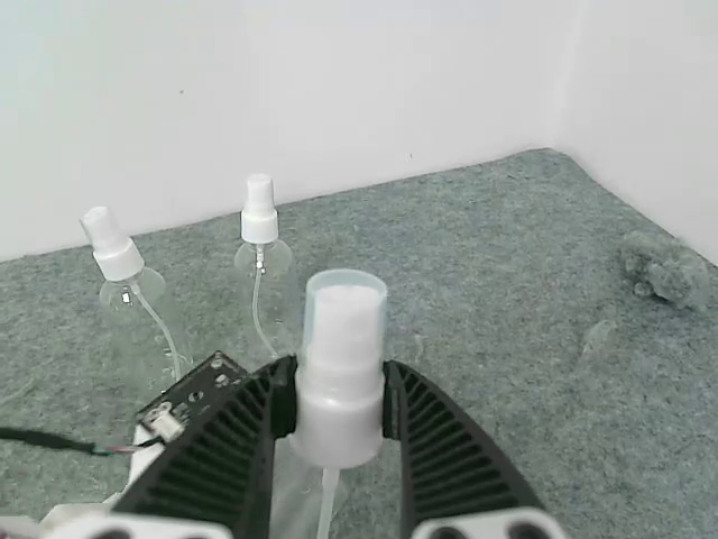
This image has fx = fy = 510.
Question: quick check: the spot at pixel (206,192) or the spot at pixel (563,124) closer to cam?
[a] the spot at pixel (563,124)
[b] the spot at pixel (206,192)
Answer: [b]

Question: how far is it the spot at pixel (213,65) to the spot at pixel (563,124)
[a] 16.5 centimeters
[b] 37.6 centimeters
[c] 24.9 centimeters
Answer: [b]

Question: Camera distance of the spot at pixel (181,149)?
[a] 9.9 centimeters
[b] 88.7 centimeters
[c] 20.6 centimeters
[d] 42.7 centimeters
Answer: [d]

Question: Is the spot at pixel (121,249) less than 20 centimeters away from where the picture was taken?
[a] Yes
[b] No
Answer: [b]

